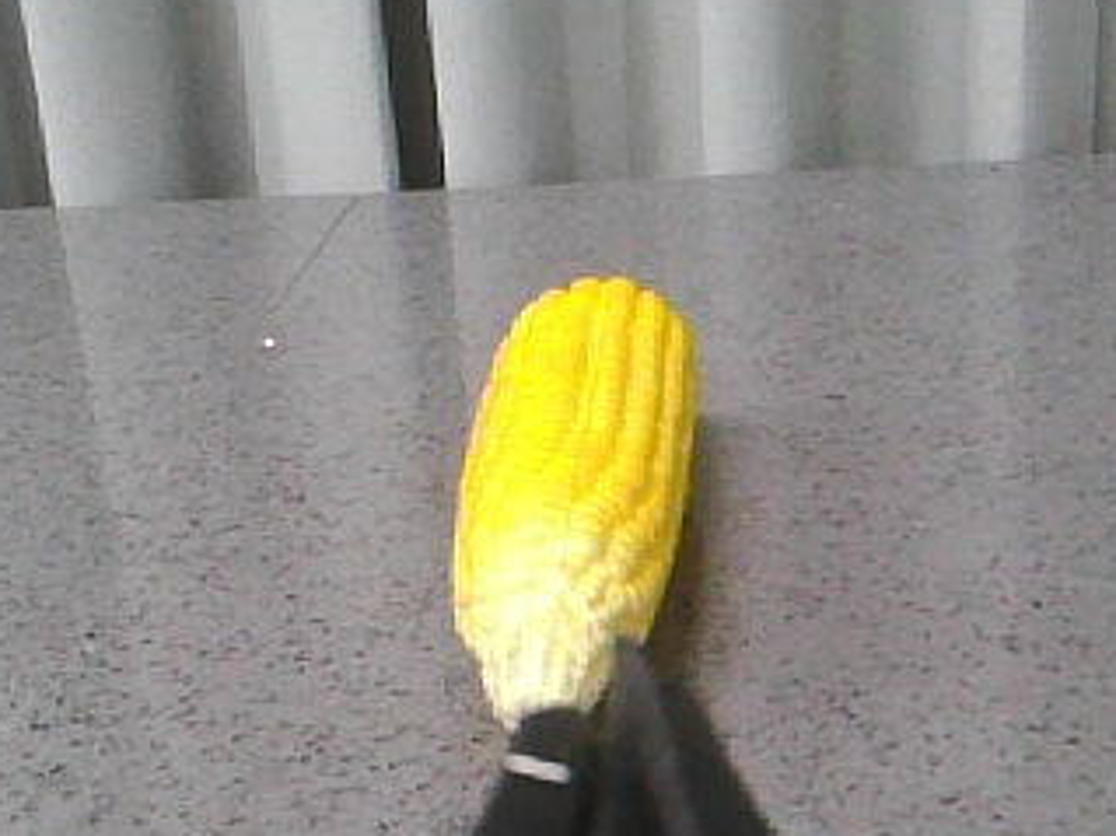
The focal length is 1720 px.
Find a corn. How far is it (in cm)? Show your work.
Pixel: (578, 459)
Edge pixels: (462, 487), (680, 518)
Span in pixels = √((680 − 462)² + (518 − 487)²) = 220 px
True span ≈ 4.4 cm
Distance = focal length × true span ÷ span in pixels = 1720 × 4.4 ÷ 220 = 34.4 cm
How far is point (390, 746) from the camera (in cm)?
32.6
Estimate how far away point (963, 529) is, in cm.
39.9
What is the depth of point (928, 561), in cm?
38.5
